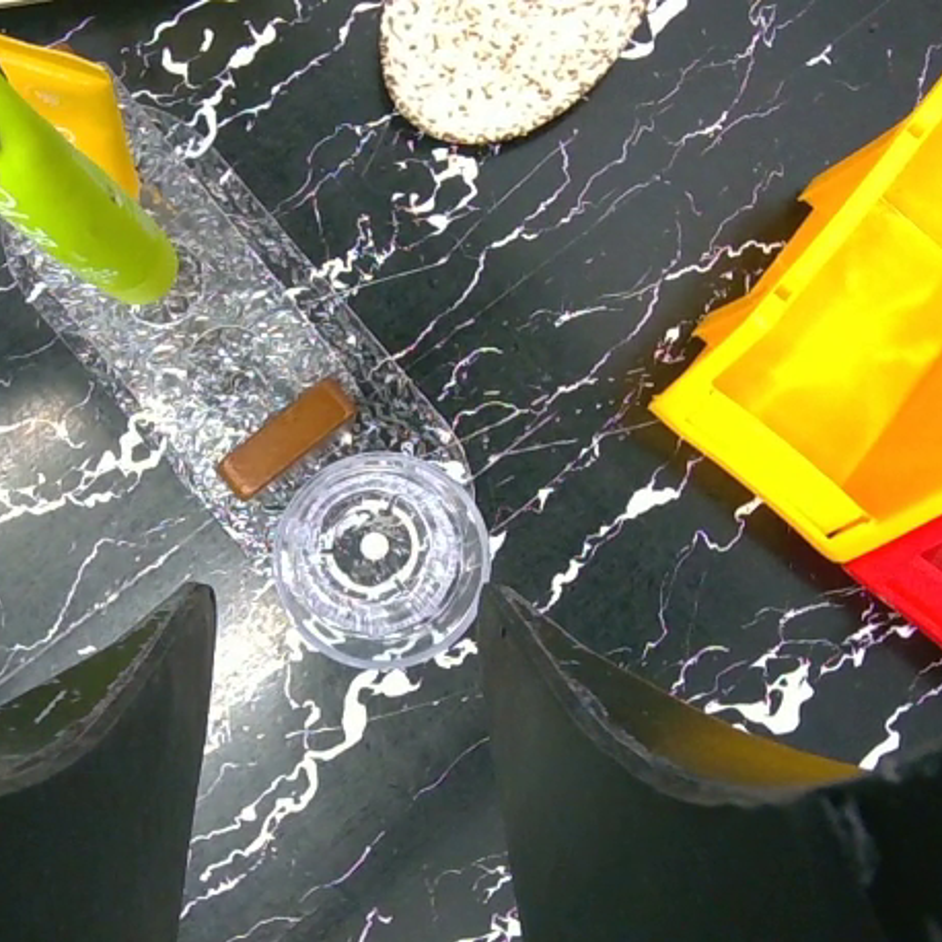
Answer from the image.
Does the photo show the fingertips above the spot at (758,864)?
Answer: Yes.
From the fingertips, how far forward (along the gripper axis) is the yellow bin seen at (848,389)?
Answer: 22.4 cm.
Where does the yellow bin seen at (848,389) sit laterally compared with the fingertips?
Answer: Right by 25.2 cm.
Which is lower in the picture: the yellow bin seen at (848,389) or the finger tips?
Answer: The finger tips.
